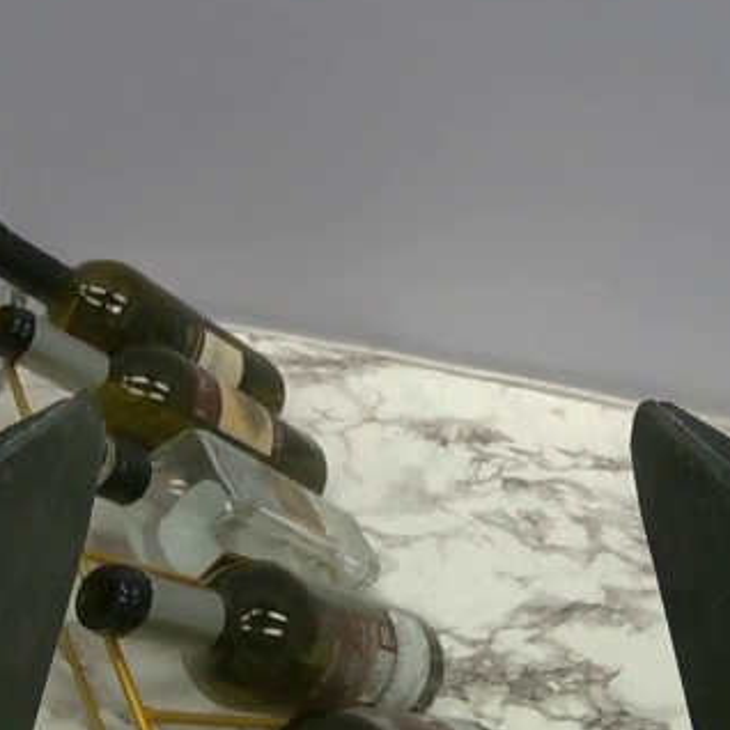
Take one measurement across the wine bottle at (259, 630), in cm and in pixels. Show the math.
Actual size ~ 6.9 cm
Edge pixels: (252, 710), (265, 564)
Size in pixels = sqrt((265 - 252)**2 + (710 - 564)**2) = 147 px
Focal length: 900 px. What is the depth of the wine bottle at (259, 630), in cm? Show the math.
Distance = focal length * actual size / size in pixels = 900 * 6.9 / 147 = 42.2 cm
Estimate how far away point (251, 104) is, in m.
0.729
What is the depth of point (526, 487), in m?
0.777
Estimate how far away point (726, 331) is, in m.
0.851
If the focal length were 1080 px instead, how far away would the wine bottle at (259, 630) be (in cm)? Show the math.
Distance = focal length * actual size / size in pixels = 1080 * 6.9 / 147 = 50.7 cm
